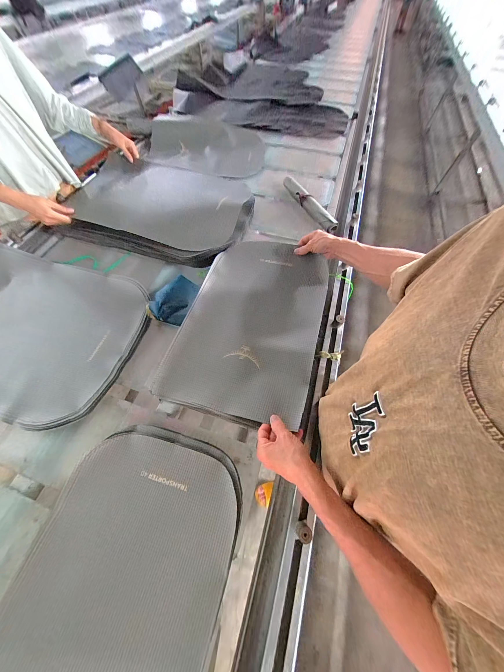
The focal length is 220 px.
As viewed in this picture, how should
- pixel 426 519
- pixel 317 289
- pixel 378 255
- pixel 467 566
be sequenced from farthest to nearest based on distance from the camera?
pixel 317 289, pixel 378 255, pixel 426 519, pixel 467 566

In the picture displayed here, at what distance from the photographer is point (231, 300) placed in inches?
23.05

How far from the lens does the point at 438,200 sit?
1.784m

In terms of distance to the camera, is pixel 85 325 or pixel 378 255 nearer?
pixel 378 255

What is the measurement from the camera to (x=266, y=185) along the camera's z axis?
3.243 ft

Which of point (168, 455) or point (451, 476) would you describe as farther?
point (168, 455)

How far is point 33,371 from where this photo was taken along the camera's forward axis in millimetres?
549

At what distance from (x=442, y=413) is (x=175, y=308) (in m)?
0.625

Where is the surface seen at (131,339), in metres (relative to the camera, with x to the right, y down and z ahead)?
(-0.327, 0.008, 0.587)

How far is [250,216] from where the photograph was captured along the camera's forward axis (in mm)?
770

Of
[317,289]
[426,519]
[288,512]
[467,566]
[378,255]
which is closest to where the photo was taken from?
[467,566]

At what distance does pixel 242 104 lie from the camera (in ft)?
4.517

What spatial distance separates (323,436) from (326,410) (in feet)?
0.156

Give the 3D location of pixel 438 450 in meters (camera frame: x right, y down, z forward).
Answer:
(0.143, 0.088, 0.167)

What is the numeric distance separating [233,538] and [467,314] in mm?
488

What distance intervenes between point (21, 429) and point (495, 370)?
2.572ft

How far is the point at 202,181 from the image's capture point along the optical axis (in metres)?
0.818

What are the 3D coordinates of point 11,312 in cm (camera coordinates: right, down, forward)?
(-70.4, -6.8, 63.7)

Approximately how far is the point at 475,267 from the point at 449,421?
0.484 feet

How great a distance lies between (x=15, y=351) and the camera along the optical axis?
577mm

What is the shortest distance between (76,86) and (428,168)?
2.804 metres

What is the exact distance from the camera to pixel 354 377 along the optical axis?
0.314 m

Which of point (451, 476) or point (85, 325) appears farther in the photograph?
point (85, 325)
